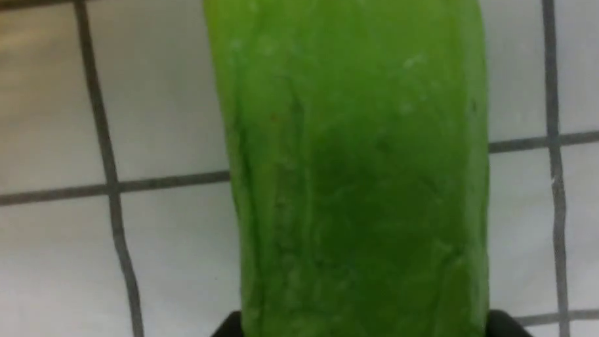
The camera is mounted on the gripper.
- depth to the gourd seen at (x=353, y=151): 8.4cm
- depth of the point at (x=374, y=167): 8.5cm
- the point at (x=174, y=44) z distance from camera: 13.2cm
